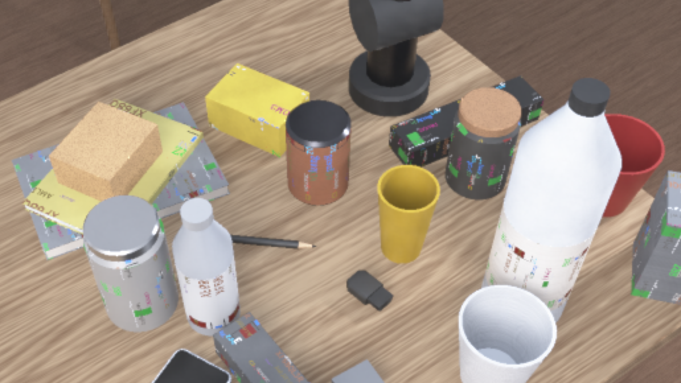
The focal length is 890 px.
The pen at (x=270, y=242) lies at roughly 1.01 m from the camera.
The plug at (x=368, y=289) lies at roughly 0.97 m from the camera.
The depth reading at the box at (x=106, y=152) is 1.00 m.
